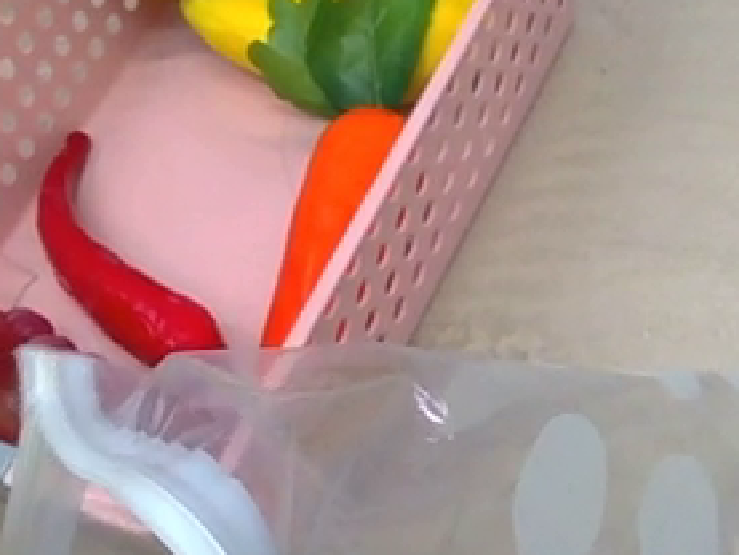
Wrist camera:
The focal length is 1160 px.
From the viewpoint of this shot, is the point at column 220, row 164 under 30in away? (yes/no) yes
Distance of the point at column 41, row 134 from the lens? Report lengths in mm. It's roughly 497mm from the lens.
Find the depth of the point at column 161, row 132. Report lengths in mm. The depth is 506mm.
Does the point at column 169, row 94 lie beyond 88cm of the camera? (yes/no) no
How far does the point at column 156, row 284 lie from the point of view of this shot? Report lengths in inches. I'd estimate 16.7in.
